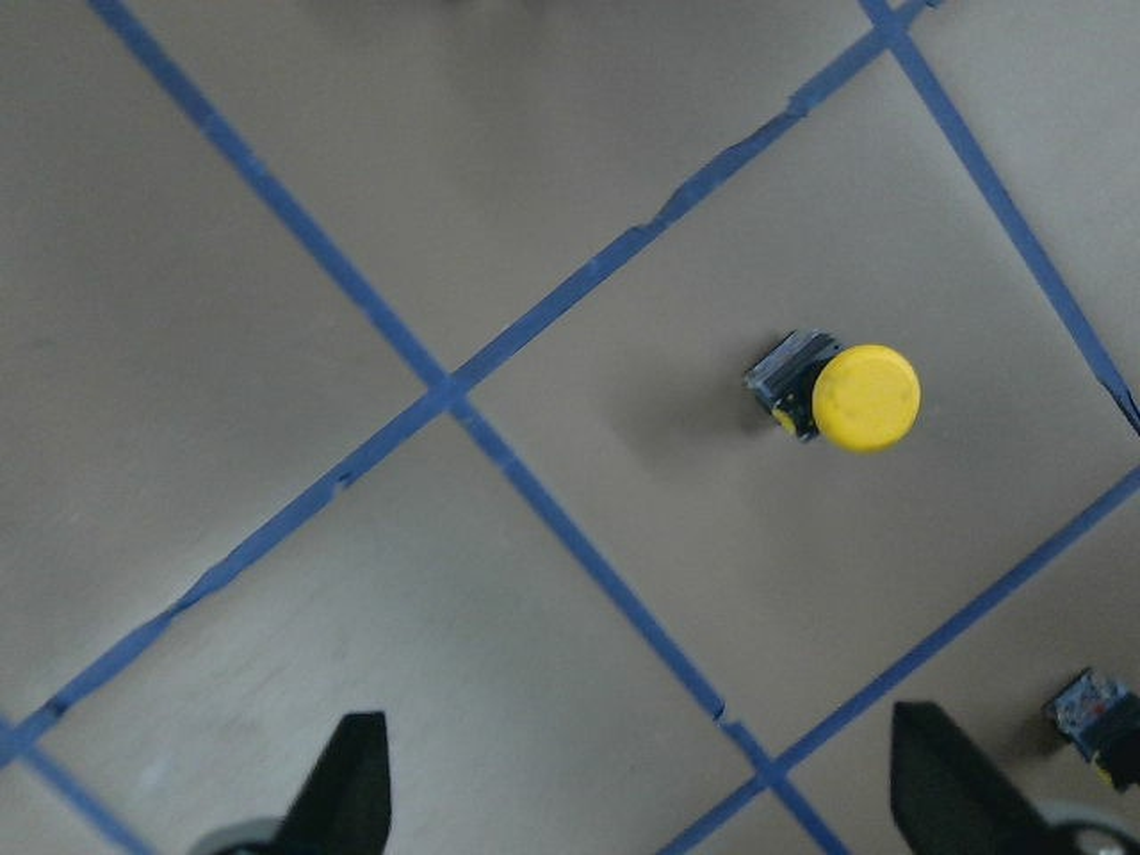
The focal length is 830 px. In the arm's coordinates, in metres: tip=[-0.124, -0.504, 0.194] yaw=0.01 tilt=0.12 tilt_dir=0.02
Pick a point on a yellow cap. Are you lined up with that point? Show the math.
Yellow cap: at (864, 396)
Where the gripper would land: (546, 511)
Error right in the picture: about 0.104 m
Error up in the picture: about 0.052 m
Picture right, in the arm's axes = (cos(yaw), sin(yaw)) = (cos(0.01), sin(0.01)) = (1.000, 0.010)
Picture up, in the arm's axes = (-sin(yaw), cos(yaw)) = (-0.010, 1.000)
Move = error right * picture right + error up * picture up = 0.104 * (1.000, 0.010) + 0.052 * (-0.010, 1.000) = (0.103, 0.053) m
Target = tip + move = (-0.124, -0.504) + (0.103, 0.053) = (-0.021, -0.451) m
Length of the move = sqrt(0.103^2 + 0.053^2) = 0.116 m
Lined up (within 0.02 m)? 0.116 >= 0.02, so no
